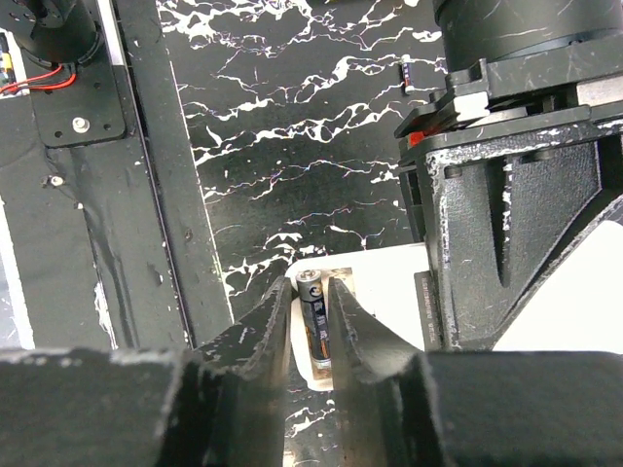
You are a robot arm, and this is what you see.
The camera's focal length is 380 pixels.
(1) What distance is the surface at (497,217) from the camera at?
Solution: 12.9 cm from the camera.
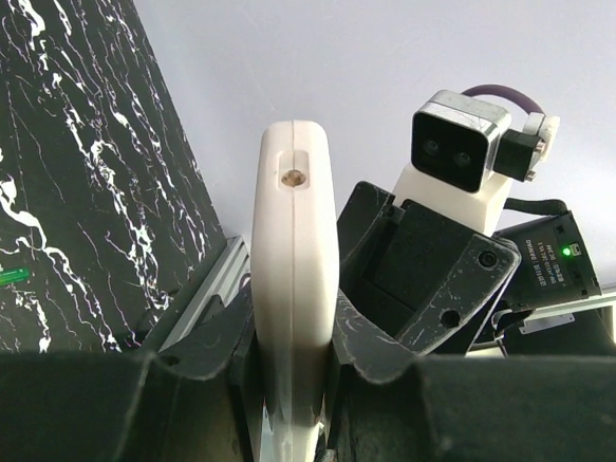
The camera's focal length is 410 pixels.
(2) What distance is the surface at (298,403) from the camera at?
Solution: 9.8 cm from the camera.
